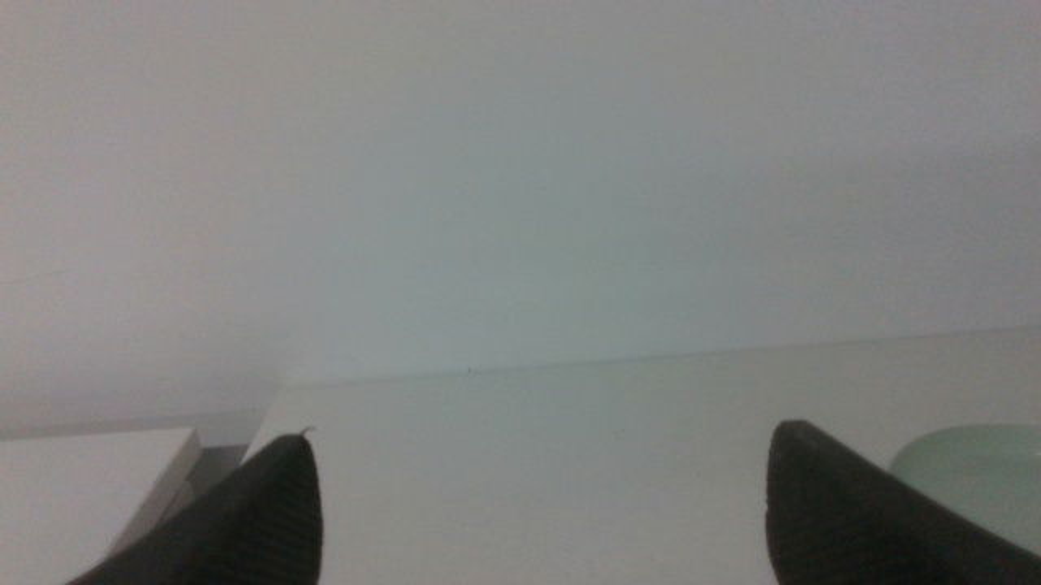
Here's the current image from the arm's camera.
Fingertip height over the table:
23.8 centimeters
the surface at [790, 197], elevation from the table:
13.6 centimeters
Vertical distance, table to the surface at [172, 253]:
13.5 centimeters
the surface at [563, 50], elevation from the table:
27.1 centimeters
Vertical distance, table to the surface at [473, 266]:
10.0 centimeters
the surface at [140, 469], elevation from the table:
0.0 centimeters
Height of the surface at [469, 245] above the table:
11.9 centimeters
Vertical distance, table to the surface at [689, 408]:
0.0 centimeters
